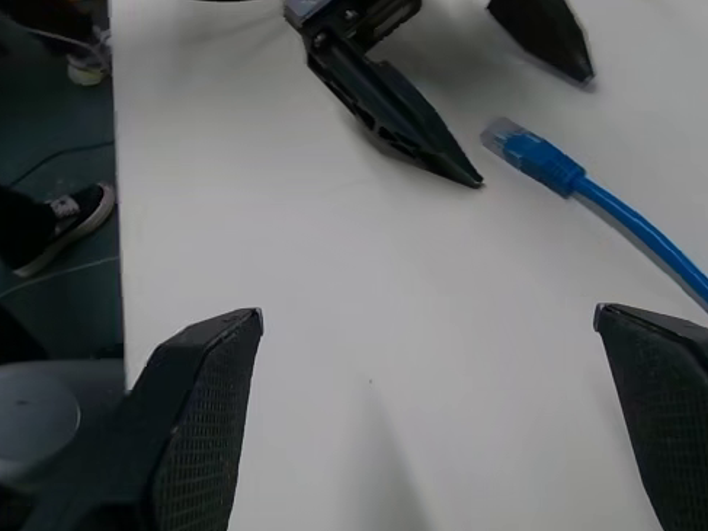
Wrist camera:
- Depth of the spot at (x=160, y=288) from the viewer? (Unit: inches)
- 8.2in
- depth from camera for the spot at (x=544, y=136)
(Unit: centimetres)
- 21.0cm
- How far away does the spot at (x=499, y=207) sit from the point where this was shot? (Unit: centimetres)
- 19.6cm
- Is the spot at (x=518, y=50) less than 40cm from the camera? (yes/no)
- yes
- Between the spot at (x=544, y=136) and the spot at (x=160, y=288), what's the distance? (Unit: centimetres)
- 15.1cm
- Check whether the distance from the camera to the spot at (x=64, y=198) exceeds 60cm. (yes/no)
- yes
